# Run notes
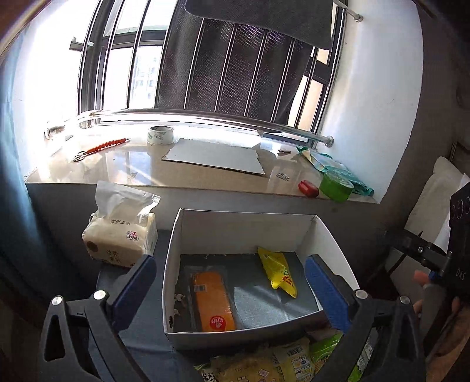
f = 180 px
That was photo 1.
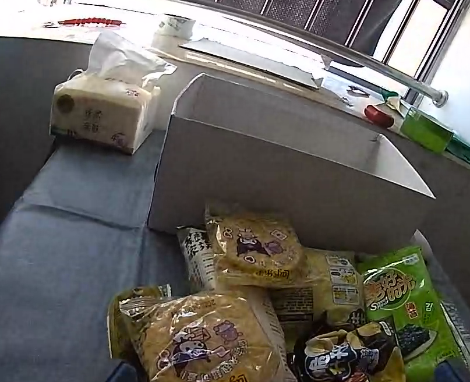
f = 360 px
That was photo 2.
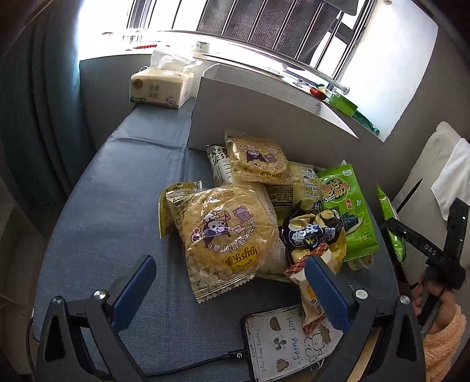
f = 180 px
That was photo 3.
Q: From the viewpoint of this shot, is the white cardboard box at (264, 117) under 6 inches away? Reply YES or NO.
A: NO.
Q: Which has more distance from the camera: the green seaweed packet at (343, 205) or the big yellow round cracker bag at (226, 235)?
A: The green seaweed packet.
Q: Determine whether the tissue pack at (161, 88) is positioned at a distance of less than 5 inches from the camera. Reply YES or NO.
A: NO.
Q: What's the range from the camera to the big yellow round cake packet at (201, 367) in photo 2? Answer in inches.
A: 6.9 inches.
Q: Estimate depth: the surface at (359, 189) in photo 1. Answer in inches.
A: 21.9 inches.
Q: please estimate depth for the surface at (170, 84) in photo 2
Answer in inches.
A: 21.4 inches.
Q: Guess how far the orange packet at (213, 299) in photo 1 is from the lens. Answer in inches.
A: 10.9 inches.
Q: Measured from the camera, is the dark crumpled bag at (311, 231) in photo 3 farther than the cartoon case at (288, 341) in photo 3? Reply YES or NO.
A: YES.
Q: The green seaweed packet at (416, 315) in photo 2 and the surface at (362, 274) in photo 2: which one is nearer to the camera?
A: The green seaweed packet at (416, 315) in photo 2.
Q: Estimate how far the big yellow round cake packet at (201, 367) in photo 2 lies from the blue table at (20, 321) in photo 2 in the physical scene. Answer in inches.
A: 5.8 inches.
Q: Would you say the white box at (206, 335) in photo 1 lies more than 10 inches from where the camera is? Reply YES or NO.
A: NO.
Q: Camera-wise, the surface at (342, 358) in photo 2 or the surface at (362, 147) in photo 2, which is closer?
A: The surface at (342, 358) in photo 2.
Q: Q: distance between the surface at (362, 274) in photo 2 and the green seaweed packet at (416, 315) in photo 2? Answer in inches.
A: 2.7 inches.
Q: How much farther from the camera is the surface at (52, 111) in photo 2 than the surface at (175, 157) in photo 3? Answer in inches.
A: 7.3 inches.
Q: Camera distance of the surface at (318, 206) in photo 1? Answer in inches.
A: 18.0 inches.
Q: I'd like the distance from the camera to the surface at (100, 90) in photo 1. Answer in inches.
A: 19.6 inches.
